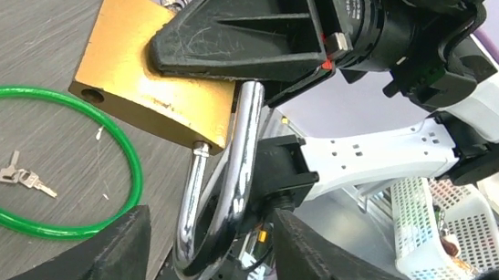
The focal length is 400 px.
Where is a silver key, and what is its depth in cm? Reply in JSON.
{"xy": [27, 177], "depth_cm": 40.0}
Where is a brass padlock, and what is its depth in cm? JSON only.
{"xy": [175, 107], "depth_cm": 15.4}
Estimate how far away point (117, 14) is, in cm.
15.3
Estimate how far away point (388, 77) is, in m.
0.648
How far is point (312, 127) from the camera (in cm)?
76.3
